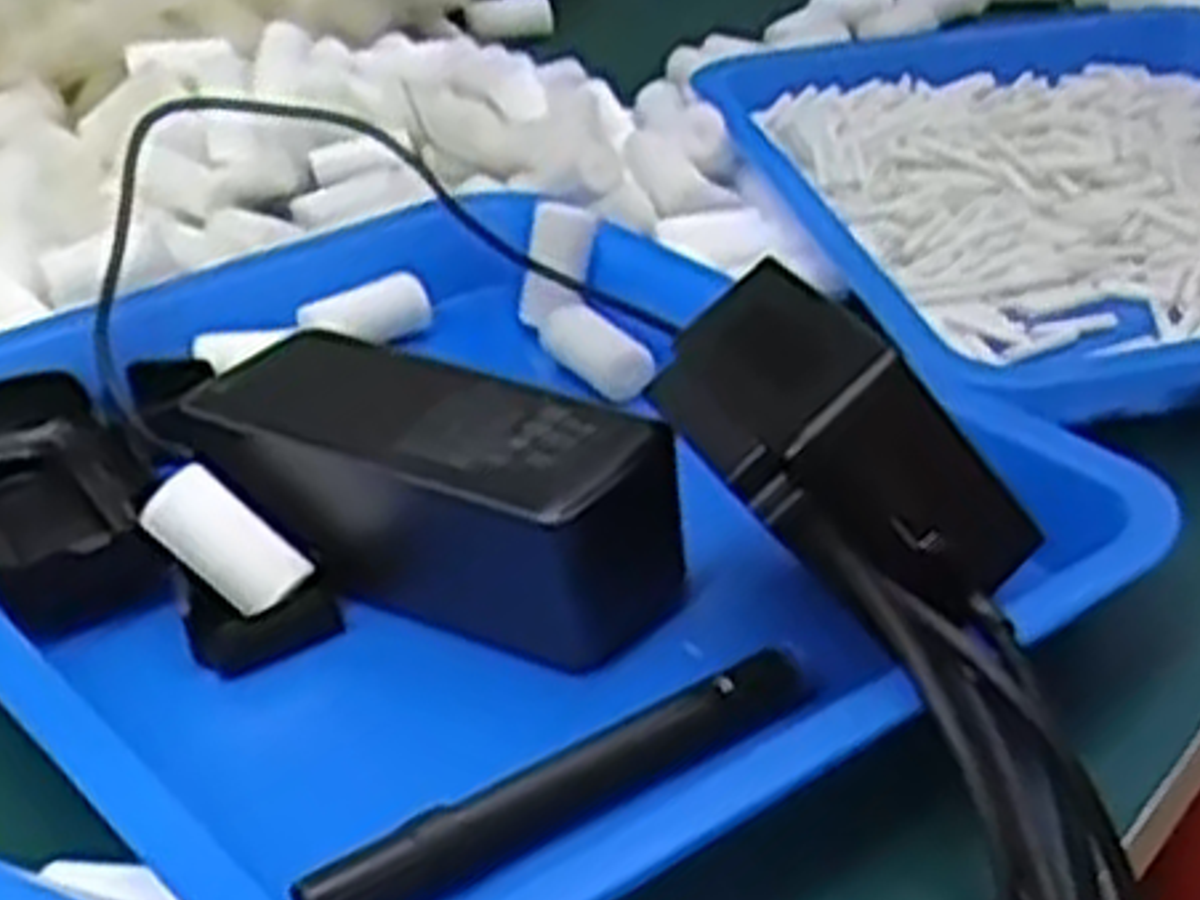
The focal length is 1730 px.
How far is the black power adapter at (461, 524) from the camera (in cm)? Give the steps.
Edges: (176, 426), (684, 566)
Physical span ≈ 13.8 cm
Span in the image = √((684 − 176)² + (566 − 426)²) = 527 px
Distance = focal length × physical span / span in the image = 1730 × 13.8 / 527 = 45.3 cm
